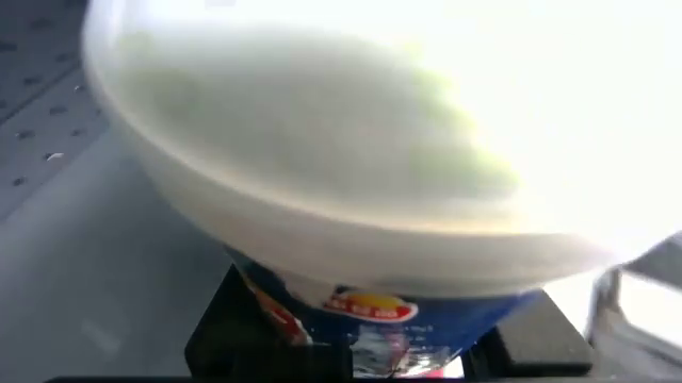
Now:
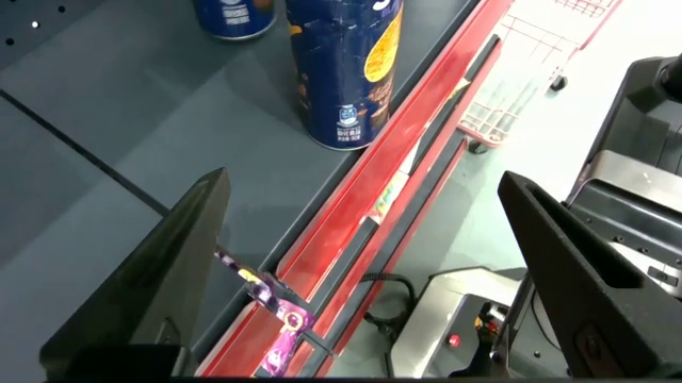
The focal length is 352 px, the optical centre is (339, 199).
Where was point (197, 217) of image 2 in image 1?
on the gripper
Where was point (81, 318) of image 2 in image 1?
on the gripper
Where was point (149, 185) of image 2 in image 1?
out of view
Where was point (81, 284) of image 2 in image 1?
out of view
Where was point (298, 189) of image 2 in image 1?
out of view
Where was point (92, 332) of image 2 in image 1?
on the gripper
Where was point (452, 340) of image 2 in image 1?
out of view
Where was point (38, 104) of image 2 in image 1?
out of view
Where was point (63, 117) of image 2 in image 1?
out of view
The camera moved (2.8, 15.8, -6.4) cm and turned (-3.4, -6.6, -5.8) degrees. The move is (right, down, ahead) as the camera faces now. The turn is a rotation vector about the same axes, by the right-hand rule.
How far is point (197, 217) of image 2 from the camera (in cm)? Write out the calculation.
In image 1: it moves with the camera, so can't triangulate
Estimated depth: about 9.8 cm
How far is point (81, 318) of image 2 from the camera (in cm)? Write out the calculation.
In image 1: it moves with the camera, so can't triangulate
Estimated depth: about 7.0 cm
